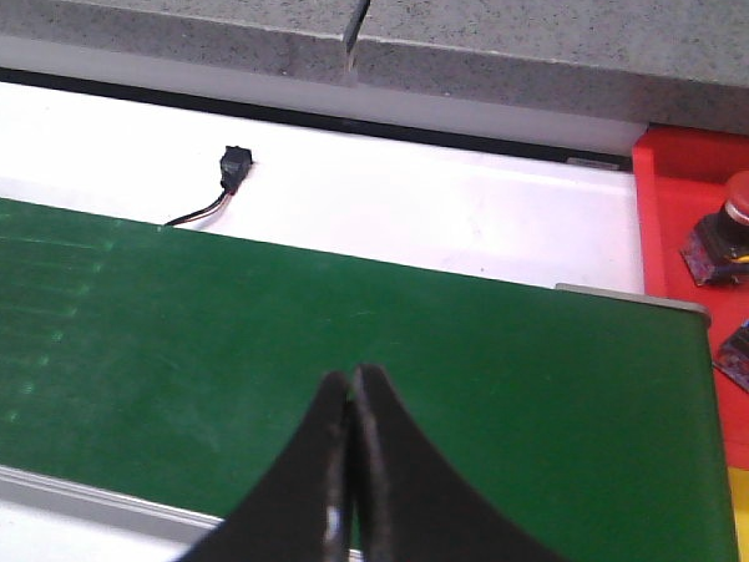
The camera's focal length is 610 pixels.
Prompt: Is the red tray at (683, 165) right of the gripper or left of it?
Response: Right.

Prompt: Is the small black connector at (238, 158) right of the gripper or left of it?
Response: Left.

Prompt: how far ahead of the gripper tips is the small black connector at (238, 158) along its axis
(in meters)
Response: Around 0.369 m.

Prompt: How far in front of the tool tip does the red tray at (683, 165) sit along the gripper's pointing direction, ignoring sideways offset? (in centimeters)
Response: Around 35.1 cm.

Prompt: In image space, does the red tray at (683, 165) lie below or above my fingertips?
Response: Above.

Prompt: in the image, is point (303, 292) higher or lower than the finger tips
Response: Higher.

